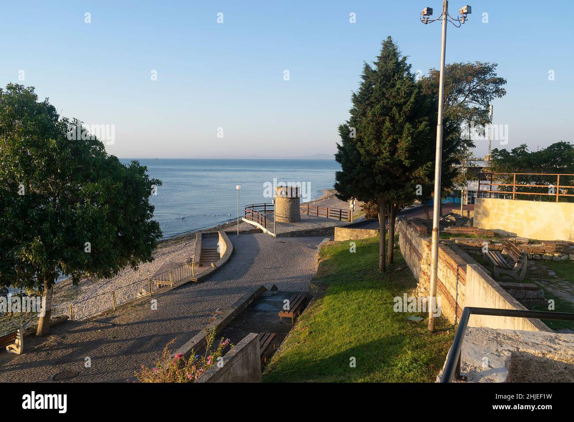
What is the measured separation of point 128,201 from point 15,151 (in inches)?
142

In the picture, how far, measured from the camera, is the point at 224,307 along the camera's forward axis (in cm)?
1479

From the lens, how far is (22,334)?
1220cm

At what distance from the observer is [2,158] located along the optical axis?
10992 mm

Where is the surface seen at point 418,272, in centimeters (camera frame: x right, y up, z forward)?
(455, -211, 1312)

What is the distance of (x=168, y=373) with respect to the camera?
704cm

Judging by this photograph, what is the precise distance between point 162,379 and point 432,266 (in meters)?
6.87

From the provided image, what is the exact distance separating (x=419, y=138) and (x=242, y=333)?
8783 mm

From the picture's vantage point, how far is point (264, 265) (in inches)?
840

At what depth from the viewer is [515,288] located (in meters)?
8.28

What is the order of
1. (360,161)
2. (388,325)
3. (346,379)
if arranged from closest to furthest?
(346,379), (388,325), (360,161)

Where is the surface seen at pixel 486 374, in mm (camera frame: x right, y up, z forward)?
(1819, -1497, 3467)

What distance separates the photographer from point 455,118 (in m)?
26.5

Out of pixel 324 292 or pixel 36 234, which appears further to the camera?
pixel 324 292

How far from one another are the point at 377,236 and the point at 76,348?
16502 mm

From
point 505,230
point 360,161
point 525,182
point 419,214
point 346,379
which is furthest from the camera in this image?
point 419,214

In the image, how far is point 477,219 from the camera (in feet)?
61.2

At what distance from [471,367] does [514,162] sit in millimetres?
24954

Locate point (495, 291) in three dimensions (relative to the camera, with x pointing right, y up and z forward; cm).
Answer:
(365, -140, 665)

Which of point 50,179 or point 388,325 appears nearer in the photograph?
point 388,325

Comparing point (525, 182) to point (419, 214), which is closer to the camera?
point (525, 182)

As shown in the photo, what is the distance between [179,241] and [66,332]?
2750 centimetres

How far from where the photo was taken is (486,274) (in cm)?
780
